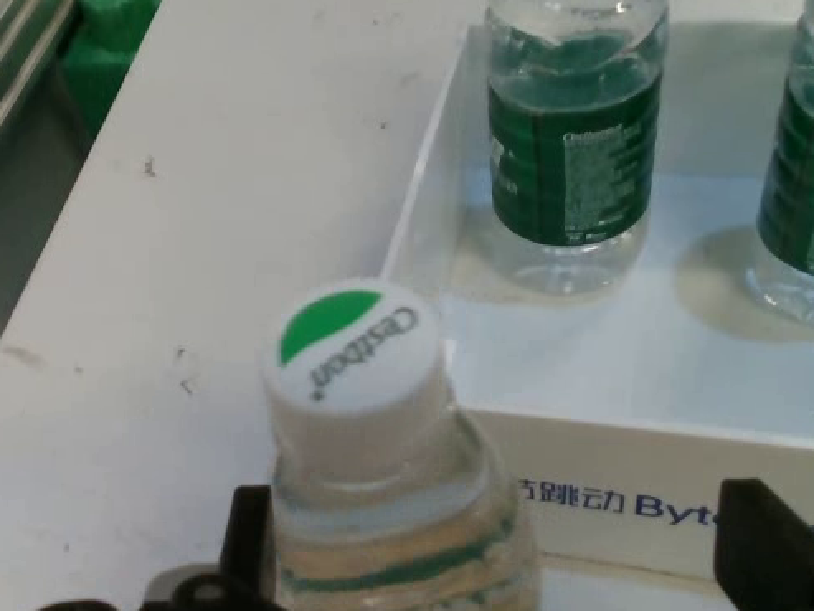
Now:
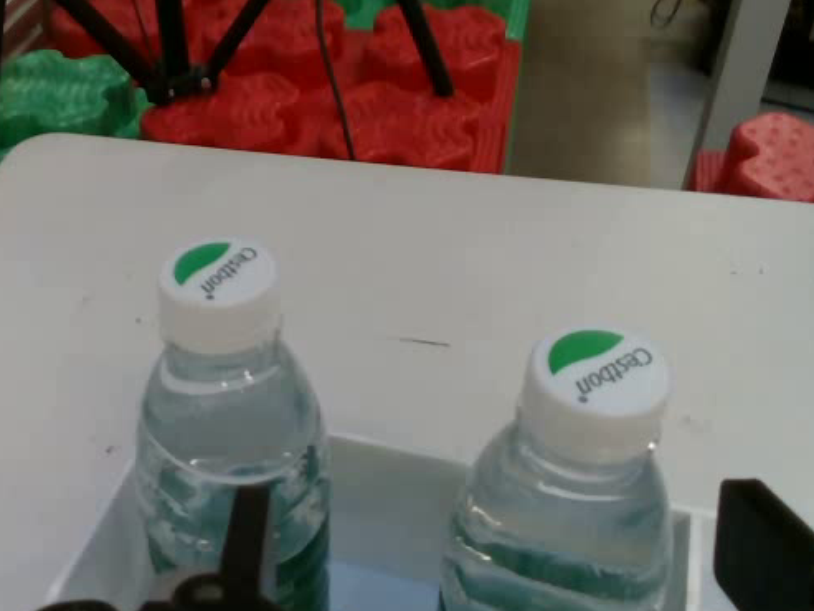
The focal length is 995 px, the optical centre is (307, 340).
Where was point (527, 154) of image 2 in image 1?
out of view
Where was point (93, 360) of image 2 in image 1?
[342, 61]
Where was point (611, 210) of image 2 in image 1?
out of view
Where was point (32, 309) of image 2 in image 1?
[271, 31]
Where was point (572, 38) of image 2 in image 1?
out of view
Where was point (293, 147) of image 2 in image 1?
out of view
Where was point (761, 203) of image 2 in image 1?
out of view
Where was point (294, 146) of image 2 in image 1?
out of view
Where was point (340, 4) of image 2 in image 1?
out of view
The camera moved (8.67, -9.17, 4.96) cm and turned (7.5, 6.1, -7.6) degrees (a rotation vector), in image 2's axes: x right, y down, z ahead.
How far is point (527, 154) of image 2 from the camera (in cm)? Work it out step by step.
In image 1: out of view, so can't triangulate
Depth by eye ≈ 168.1 cm
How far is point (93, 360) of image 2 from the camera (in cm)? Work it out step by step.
In image 1: (342, 61)
Lens distortion: small
Without the rotation = (342, 61) rotated by (-7.5, -6.1, 7.6) degrees = (264, 197)
Disparity in x = 264 - 93 = 171 px
Pixels from centre = 264 - 307 = -43 px
Depth = (focal length × move right - pixels from centre × move ahead) / disparity = (995 × 8.67 - (-43) × 4.96) / 171 = (8626.65 - (-213.28)) / 171 = 8839.93 / 171 = 51.7 cm
